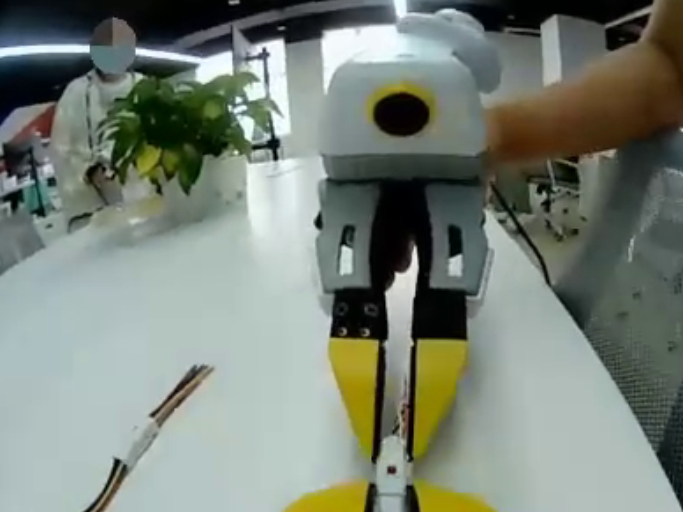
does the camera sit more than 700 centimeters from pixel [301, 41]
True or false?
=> false
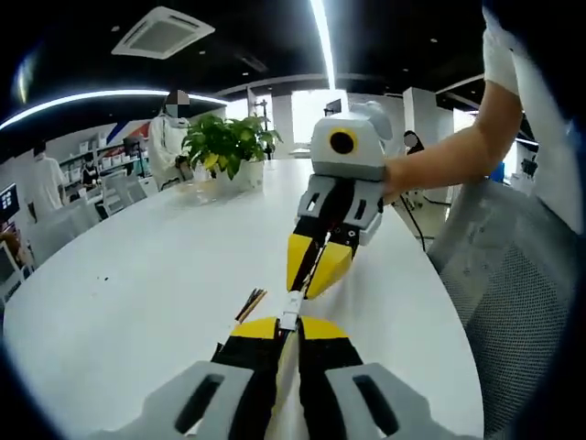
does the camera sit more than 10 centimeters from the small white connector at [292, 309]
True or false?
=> true
